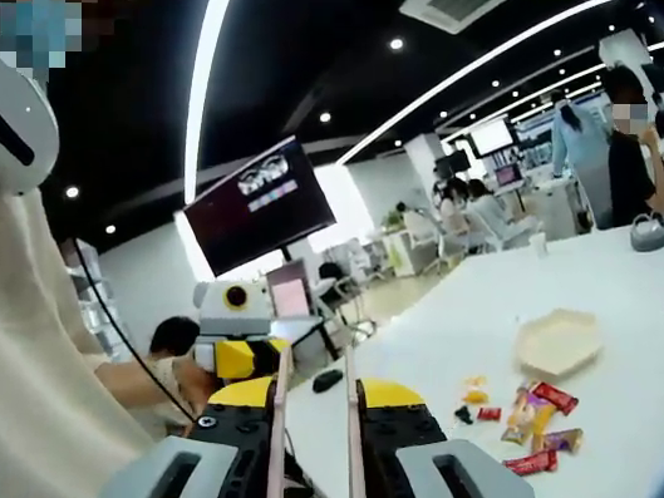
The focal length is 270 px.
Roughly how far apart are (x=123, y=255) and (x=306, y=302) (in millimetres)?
4270

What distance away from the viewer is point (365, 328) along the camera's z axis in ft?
9.477

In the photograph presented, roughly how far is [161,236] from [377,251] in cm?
391.7

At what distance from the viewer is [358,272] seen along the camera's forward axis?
4966 millimetres

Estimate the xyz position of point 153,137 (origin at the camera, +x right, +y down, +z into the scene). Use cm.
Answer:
(-197.8, -128.5, 230.3)

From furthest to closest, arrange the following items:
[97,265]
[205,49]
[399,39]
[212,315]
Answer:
[97,265]
[399,39]
[205,49]
[212,315]

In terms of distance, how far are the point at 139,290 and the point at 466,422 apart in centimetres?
469.2

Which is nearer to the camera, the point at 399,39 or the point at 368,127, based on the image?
the point at 399,39

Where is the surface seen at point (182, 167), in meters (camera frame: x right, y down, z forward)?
(-2.095, -1.179, 3.213)

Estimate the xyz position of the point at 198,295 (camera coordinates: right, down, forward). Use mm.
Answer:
(-148, 51, 266)

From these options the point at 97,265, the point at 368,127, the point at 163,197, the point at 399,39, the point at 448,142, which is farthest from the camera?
the point at 448,142

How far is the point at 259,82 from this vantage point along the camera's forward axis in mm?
2382

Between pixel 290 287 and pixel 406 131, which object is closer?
pixel 290 287

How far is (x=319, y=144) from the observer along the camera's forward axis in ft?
15.002

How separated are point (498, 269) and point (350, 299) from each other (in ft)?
5.938

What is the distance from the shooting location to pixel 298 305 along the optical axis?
3.464 ft

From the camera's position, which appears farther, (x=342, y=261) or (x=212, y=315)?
(x=342, y=261)

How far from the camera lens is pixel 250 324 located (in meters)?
0.257

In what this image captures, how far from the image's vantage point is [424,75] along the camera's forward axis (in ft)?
10.645

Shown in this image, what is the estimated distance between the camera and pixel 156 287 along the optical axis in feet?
12.143

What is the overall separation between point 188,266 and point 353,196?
3.396 meters

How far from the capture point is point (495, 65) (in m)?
3.149

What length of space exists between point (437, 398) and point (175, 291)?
4445 millimetres
